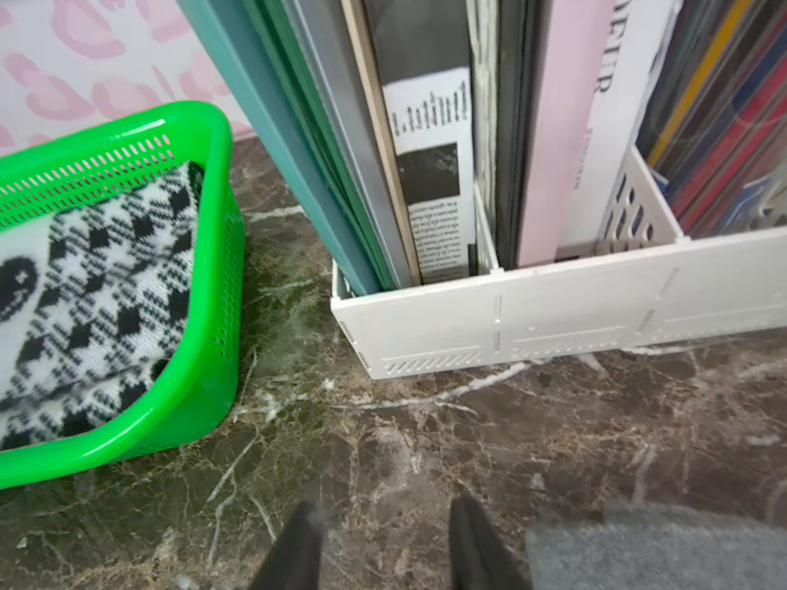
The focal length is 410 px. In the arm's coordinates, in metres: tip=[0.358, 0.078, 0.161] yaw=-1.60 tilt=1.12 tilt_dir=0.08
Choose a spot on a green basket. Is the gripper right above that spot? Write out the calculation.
Green basket: pixel (66, 173)
Going straight down, the gripper lands at: (446, 577)
Error right in the image ≈ -0.287 m
Error up in the image ≈ 0.263 m
Image right, in the arm's axes = (cos(yaw), sin(yaw)) = (cos(-1.60), sin(-1.60)) = (-0.029, -1.000)
Image up, in the arm's axes = (-sin(yaw), cos(yaw)) = (1.000, -0.029)
Move = error right × image right + error up × image up = -0.287 × (-0.029, -1.000) + 0.263 × (1.000, -0.029) = (0.271, 0.279) m
New position = tip + move = (0.358, 0.078) + (0.271, 0.279) = (0.629, 0.357) m
Length of the move = √(0.271² + 0.279²) = 0.389 m
Lined up (within 0.02 m)? 0.389 ≥ 0.02, so no
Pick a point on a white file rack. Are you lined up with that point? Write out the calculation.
White file rack: pixel (668, 287)
Going straight down, the gripper lands at: (446, 577)
Error right in the image ≈ 0.125 m
Error up in the image ≈ 0.106 m
Image right, in the arm's axes = (cos(yaw), sin(yaw)) = (cos(-1.60), sin(-1.60)) = (-0.029, -1.000)
Image up, in the arm's axes = (-sin(yaw), cos(yaw)) = (1.000, -0.029)
Move = error right × image right + error up × image up = 0.125 × (-0.029, -1.000) + 0.106 × (1.000, -0.029) = (0.102, -0.128) m
New position = tip + move = (0.358, 0.078) + (0.102, -0.128) = (0.460, -0.050) m
Length of the move = √(0.102² + (-0.128)²) = 0.164 m
Lined up (within 0.02 m)? 0.164 ≥ 0.02, so no
